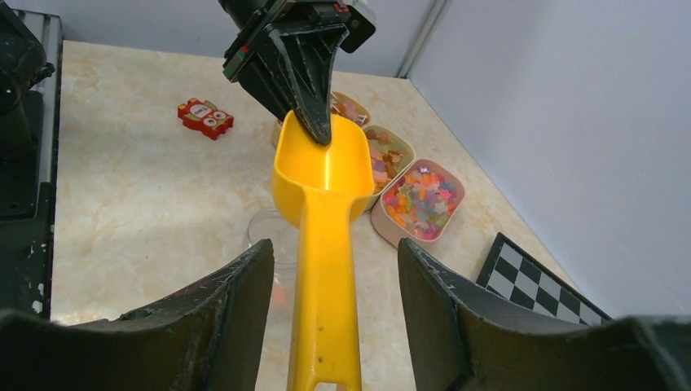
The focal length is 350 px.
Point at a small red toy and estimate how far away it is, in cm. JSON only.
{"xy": [207, 120], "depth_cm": 51.1}
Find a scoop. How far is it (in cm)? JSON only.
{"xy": [323, 349], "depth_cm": 11.6}
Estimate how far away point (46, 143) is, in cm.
41.0
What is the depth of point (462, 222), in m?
0.599
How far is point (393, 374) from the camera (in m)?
0.382
